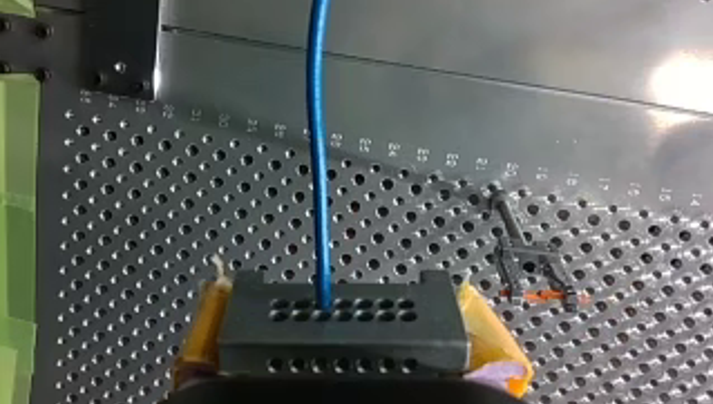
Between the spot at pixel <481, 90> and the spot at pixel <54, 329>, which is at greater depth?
spot at pixel <54, 329>
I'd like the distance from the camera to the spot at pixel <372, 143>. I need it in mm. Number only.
460
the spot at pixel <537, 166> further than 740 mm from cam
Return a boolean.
false
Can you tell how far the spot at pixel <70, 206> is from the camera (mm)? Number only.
492
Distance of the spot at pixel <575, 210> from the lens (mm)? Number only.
459
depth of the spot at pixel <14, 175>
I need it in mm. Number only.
489
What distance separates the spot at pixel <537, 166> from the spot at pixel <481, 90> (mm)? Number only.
63
